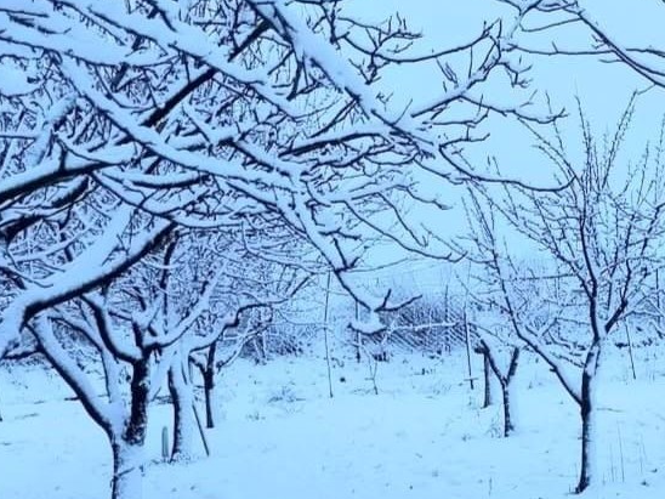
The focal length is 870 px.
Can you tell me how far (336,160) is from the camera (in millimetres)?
4753

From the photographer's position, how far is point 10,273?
7783mm

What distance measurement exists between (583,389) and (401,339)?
81.5ft

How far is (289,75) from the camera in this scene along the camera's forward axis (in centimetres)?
660

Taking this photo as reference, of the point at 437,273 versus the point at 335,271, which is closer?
the point at 335,271

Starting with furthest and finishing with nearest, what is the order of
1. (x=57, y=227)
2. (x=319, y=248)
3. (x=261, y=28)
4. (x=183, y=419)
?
(x=183, y=419)
(x=57, y=227)
(x=261, y=28)
(x=319, y=248)

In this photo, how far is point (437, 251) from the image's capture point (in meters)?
3.62

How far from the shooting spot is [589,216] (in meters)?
9.73

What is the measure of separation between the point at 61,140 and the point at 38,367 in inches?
1295

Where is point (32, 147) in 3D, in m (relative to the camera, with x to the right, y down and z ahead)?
(-1.71, -0.58, 5.14)

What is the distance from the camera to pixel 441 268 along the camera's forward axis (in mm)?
32857

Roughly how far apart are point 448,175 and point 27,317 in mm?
2994

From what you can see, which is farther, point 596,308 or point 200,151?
point 596,308

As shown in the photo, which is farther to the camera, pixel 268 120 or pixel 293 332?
pixel 293 332

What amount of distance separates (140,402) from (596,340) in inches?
202

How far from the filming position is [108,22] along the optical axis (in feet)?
8.54

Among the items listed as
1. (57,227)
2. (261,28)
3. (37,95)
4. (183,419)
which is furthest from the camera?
(183,419)

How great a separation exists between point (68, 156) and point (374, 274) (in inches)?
1135

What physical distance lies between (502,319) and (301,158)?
10334 millimetres

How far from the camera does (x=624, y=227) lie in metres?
10.5

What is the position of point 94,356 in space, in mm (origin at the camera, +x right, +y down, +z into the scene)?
(-7151, 3225, 26816)

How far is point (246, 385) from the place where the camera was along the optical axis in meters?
28.4

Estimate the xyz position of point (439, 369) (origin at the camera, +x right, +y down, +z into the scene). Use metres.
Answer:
(3.72, 4.14, 29.92)
